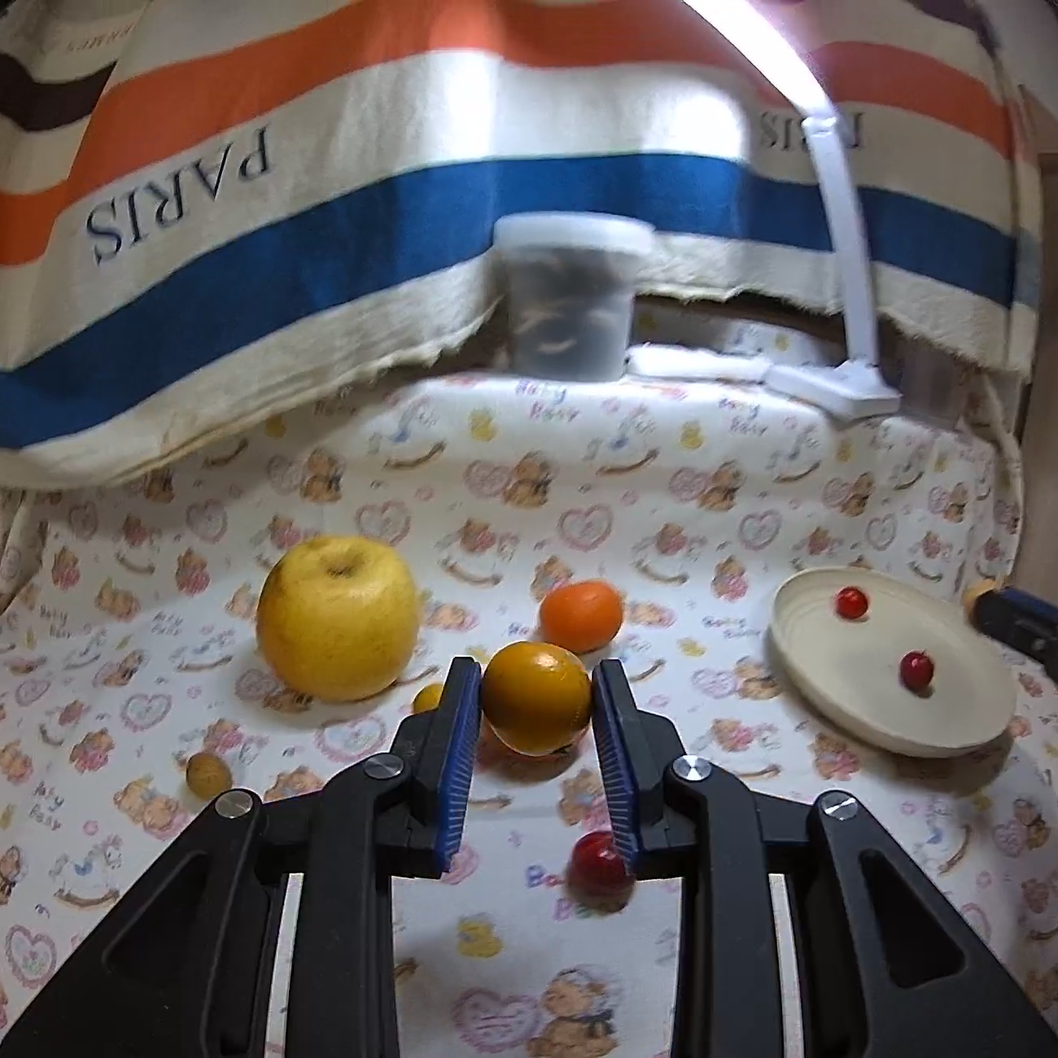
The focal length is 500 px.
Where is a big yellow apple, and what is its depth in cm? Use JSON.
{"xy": [340, 604], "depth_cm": 21.7}
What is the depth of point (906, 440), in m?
0.321
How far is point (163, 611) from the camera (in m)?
0.295
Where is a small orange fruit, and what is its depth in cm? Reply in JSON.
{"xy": [580, 615], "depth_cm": 27.4}
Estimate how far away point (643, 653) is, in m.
0.295
